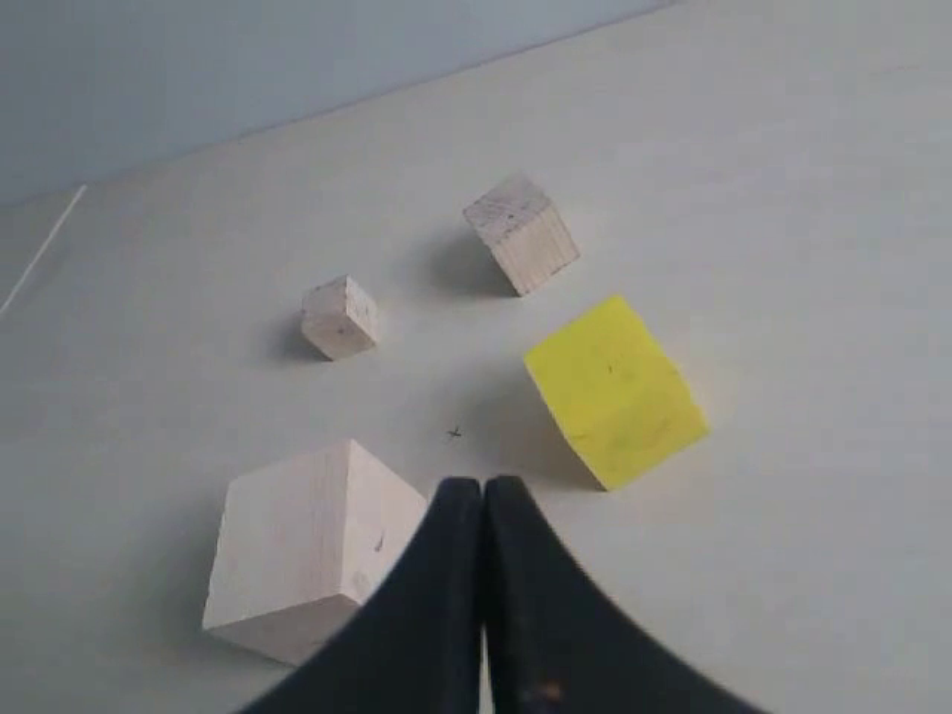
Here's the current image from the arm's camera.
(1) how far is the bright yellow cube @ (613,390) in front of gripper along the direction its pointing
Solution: 211mm
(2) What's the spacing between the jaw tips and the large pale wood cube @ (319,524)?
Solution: 249mm
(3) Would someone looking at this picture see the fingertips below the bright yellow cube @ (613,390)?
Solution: yes
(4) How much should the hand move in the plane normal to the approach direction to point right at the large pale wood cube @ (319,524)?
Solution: left by 72mm and down by 135mm
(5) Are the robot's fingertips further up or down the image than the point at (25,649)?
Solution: up
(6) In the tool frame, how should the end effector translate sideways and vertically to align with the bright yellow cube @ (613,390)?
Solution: right by 67mm and down by 73mm
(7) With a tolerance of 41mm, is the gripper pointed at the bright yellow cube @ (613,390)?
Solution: no
